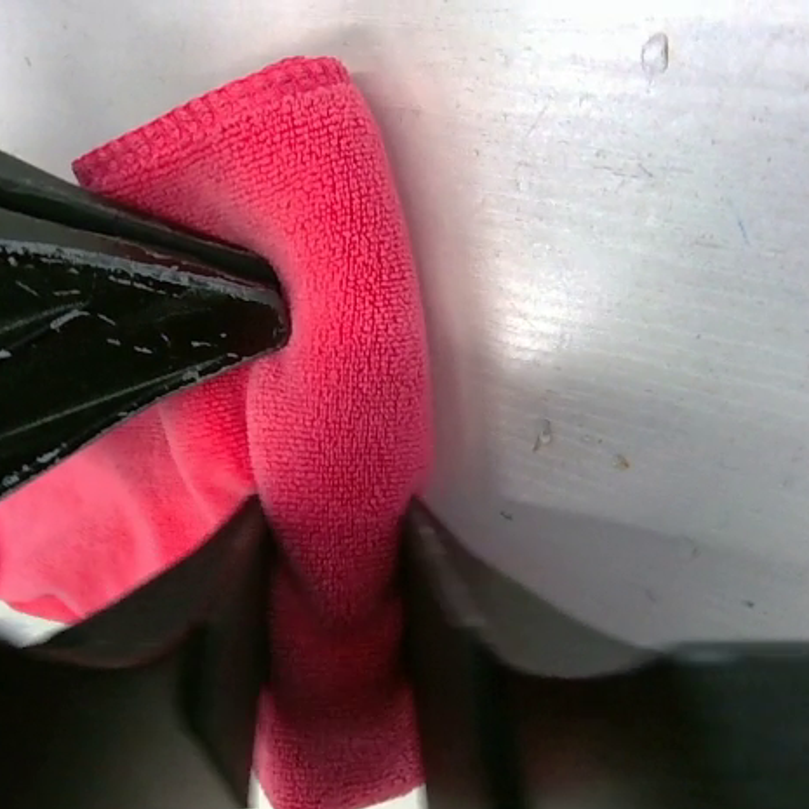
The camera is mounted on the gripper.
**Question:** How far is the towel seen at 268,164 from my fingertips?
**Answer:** 7 centimeters

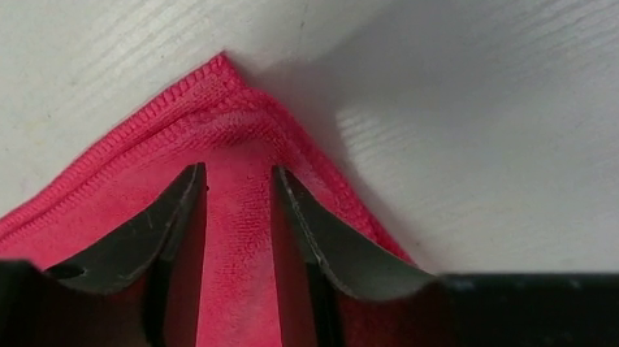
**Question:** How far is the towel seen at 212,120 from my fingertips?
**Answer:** 3 centimeters

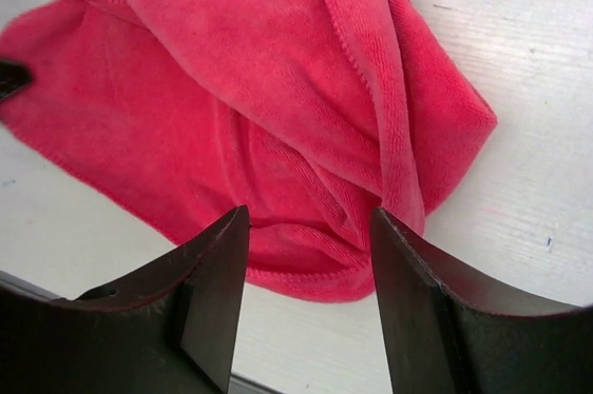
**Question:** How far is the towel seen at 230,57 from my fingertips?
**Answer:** 12 centimeters

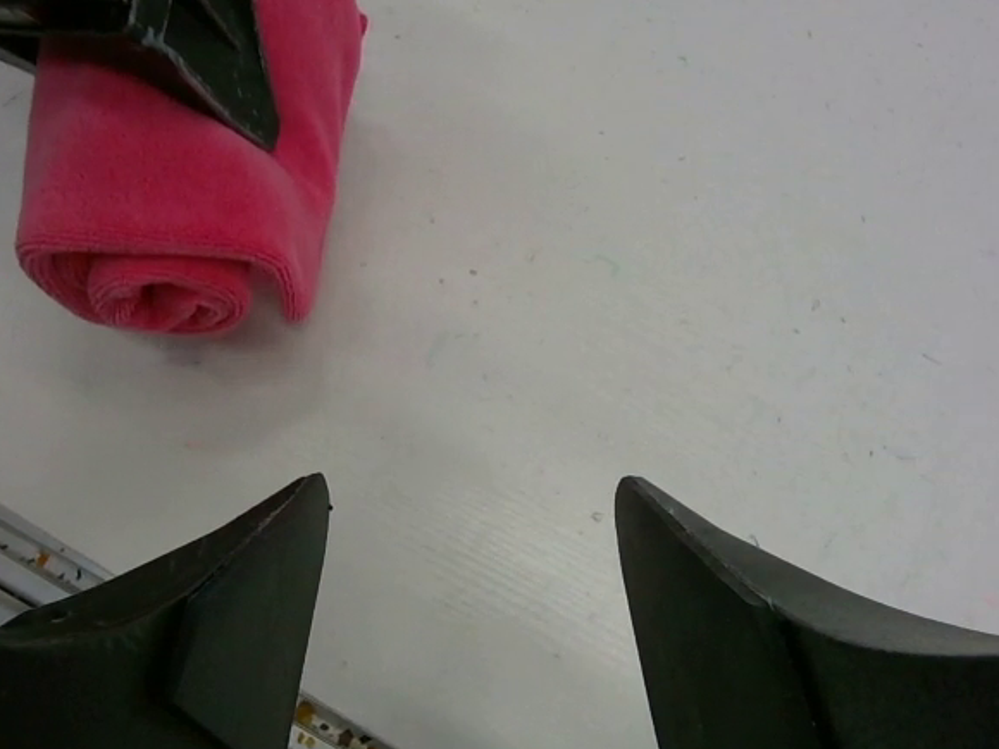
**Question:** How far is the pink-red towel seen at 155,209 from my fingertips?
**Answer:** 13 centimeters

